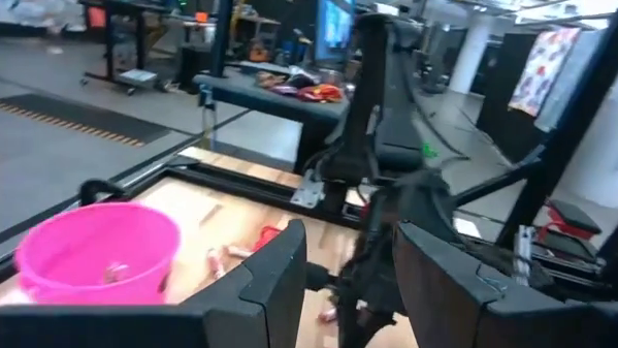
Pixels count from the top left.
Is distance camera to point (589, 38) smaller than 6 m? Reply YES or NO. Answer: YES
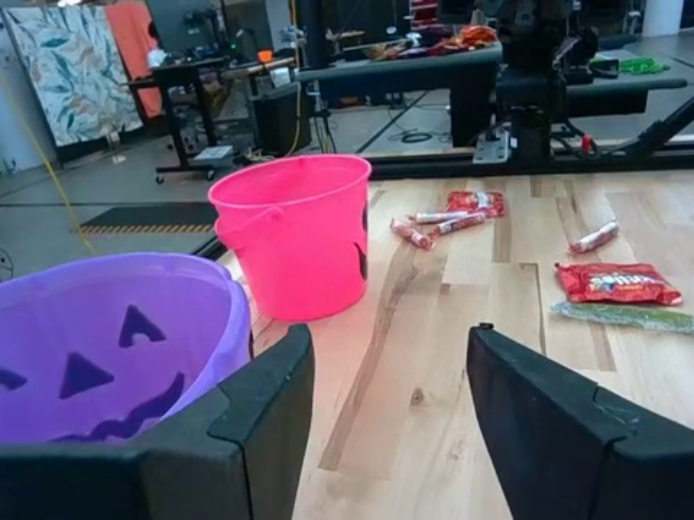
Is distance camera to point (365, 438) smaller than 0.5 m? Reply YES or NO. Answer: YES
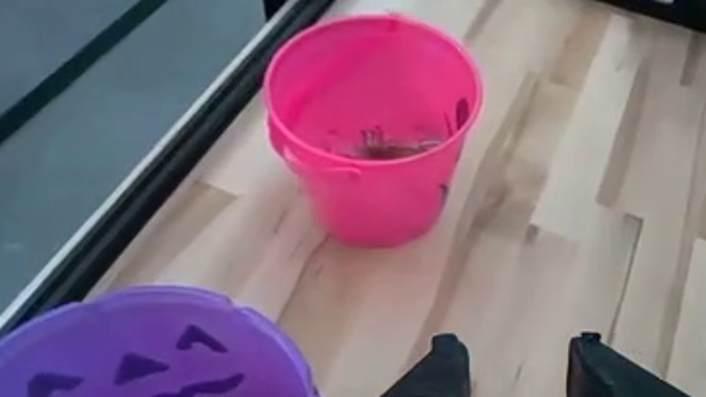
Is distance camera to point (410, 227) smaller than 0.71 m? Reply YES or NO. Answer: YES
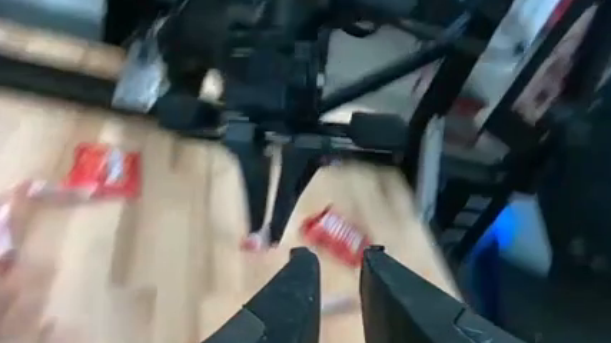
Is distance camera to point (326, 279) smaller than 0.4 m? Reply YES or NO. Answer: NO
